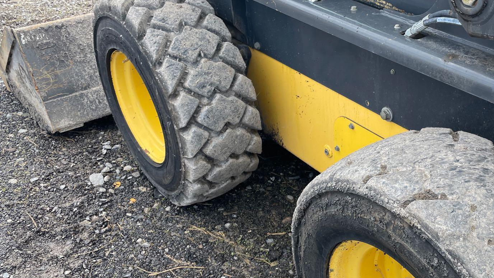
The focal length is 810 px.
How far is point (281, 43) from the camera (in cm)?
228.6
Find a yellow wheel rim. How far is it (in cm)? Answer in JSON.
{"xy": [137, 107], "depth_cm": 267.1}
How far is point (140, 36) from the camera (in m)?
2.25
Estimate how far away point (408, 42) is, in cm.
181.1
